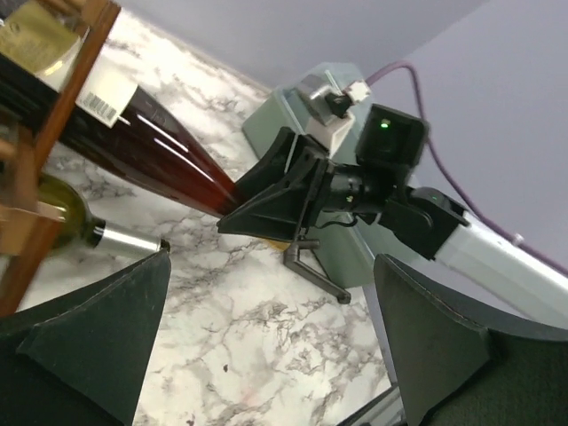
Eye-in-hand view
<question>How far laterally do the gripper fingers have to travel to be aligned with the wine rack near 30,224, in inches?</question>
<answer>It comes to 3.8 inches to the left.</answer>
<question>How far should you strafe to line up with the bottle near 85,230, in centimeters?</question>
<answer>About 16.9 centimeters to the left, I think.</answer>
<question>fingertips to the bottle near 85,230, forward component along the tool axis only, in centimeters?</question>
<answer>It's 10.4 centimeters.</answer>
